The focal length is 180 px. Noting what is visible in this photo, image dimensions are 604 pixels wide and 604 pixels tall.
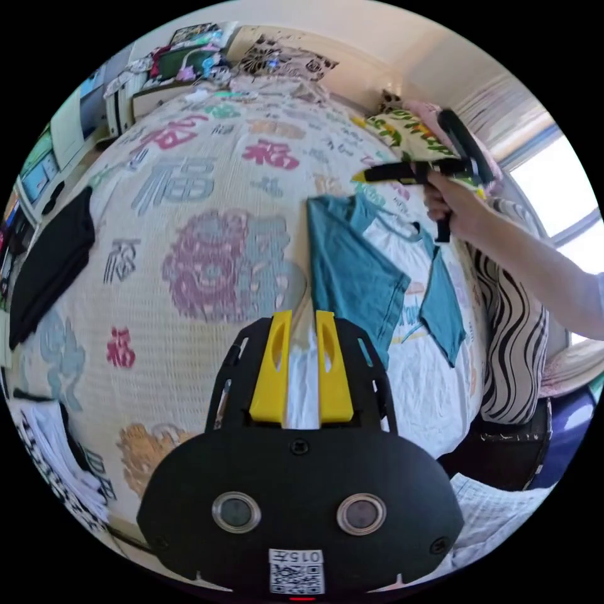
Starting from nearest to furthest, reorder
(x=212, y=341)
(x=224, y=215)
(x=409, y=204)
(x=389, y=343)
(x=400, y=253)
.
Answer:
(x=212, y=341), (x=224, y=215), (x=389, y=343), (x=400, y=253), (x=409, y=204)

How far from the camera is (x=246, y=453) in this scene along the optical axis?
0.042m

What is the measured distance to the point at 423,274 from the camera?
337 mm

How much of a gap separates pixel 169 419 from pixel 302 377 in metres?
0.163

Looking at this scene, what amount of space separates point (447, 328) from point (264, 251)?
0.415 m

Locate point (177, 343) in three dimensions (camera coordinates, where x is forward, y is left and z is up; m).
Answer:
(0.159, 0.136, -0.038)

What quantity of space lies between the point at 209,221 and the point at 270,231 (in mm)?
87

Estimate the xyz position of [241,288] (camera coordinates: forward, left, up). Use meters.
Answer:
(0.195, 0.072, 0.023)

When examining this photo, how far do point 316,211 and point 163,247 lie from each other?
0.231 m

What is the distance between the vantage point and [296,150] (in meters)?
0.309

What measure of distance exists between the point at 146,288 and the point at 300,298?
0.618 ft

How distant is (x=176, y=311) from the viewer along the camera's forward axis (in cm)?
16.5

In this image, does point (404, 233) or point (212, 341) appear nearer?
point (212, 341)

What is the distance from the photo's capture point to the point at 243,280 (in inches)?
7.79

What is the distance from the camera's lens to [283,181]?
26.5cm

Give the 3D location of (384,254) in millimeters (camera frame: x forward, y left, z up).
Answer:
(296, -146, 98)

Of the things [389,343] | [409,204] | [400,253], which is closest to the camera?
[389,343]

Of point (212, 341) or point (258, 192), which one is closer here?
point (212, 341)

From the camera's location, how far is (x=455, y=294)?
0.369 m

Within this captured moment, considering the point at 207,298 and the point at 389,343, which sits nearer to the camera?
the point at 207,298

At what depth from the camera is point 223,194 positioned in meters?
0.218

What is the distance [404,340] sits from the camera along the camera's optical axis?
266 millimetres

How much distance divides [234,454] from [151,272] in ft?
0.711
